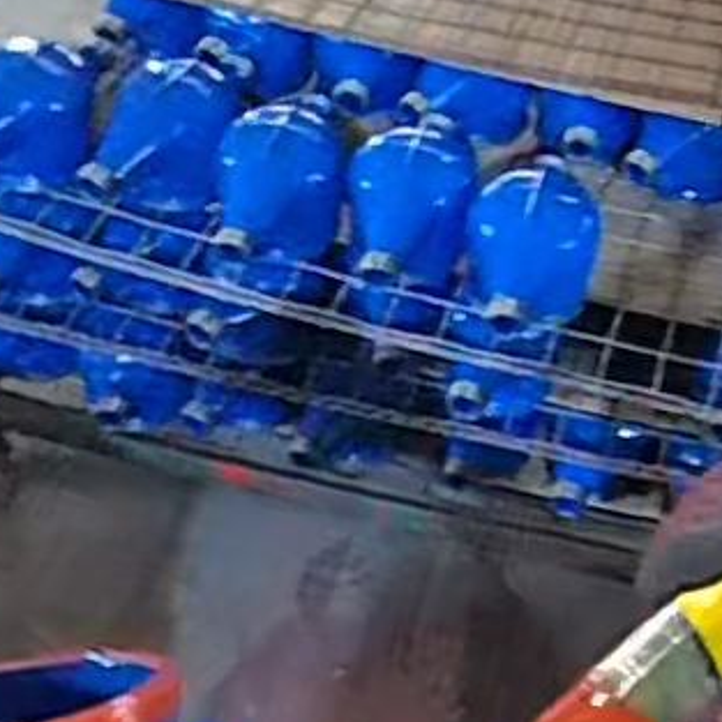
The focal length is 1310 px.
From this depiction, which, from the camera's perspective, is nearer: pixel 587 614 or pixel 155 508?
pixel 587 614

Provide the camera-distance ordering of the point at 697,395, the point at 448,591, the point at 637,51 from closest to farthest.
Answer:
the point at 697,395 → the point at 637,51 → the point at 448,591

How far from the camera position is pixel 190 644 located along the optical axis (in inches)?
41.08

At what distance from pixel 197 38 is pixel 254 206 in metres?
0.16

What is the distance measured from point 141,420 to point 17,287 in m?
0.14

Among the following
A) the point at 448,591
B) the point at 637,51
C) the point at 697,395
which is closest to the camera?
the point at 697,395

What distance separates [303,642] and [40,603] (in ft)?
0.68

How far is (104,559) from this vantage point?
1.09 metres

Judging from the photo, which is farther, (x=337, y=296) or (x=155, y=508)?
(x=155, y=508)

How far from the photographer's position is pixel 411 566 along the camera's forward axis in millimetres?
1070

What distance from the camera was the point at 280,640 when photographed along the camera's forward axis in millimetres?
1044

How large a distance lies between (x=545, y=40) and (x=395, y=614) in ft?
1.50

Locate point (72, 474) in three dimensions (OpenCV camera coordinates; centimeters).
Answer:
(-23.1, 9.0, 111.6)

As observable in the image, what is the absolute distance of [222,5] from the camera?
95.4 cm

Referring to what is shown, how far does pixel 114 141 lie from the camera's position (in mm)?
917

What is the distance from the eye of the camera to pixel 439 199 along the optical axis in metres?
0.86

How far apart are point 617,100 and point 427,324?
21.4 cm

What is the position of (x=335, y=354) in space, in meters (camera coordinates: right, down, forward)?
(-0.017, -0.005, 0.944)

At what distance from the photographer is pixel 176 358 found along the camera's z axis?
3.172ft

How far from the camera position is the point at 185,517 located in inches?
43.63

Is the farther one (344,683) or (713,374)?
(344,683)

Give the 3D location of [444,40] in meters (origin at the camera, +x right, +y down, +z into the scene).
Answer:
(0.059, -0.233, 0.941)

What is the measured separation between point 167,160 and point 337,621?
385 millimetres
